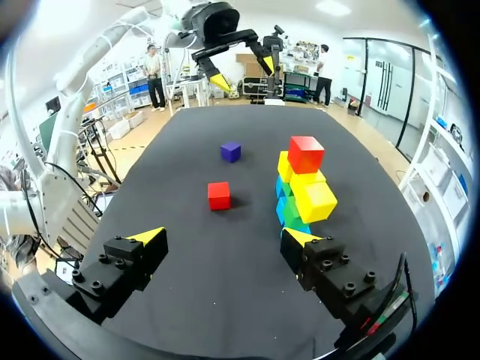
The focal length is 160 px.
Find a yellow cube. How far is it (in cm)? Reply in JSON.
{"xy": [316, 199], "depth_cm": 13.1}
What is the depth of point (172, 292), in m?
0.140
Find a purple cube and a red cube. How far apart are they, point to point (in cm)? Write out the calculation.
Purple cube: pixel (230, 149), depth ≈ 30.9 cm
Red cube: pixel (305, 151), depth ≈ 14.1 cm
Difference in the image plane ≈ 7.7 cm
Depth difference = 30.9 - 14.1 = 16.8 cm
Distance = √(difference in the image plane² + depth difference²) = √(7.7² + 16.8²) = 18.5 cm
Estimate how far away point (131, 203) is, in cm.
24.8
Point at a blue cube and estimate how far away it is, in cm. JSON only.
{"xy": [279, 206], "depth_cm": 21.6}
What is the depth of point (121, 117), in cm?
299.8
